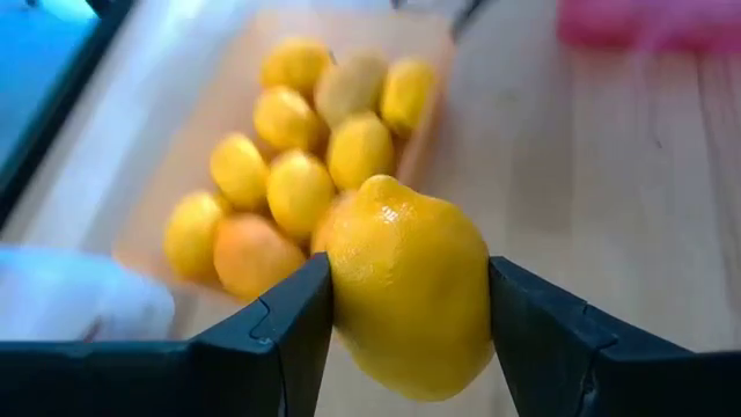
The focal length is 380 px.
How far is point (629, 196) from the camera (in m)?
0.277
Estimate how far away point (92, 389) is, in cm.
3.6
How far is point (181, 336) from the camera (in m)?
0.294
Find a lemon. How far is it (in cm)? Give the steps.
Pixel: (299, 181)
Endpoints: (276, 222), (318, 159)
Apparent size = sqrt((318 - 276)**2 + (222 - 159)**2) = 76 px
Actual size ~ 5.8 cm
Distance from the camera = focal length * actual size / apparent size = 380 * 5.8 / 76 = 29.0 cm
